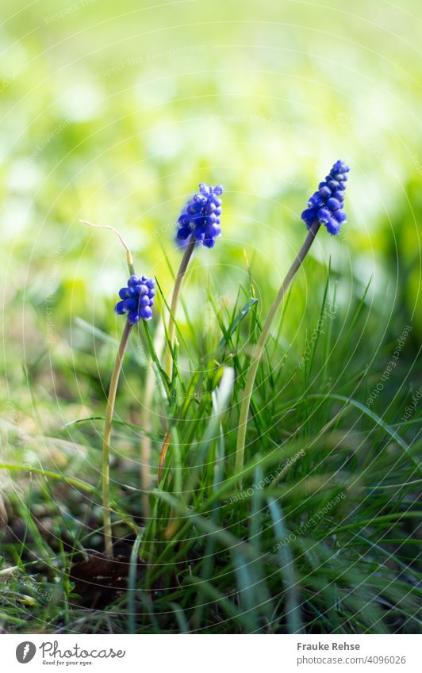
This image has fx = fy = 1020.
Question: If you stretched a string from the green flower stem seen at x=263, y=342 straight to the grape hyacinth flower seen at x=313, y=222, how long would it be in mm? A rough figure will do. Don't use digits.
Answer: Fifty-six millimetres.

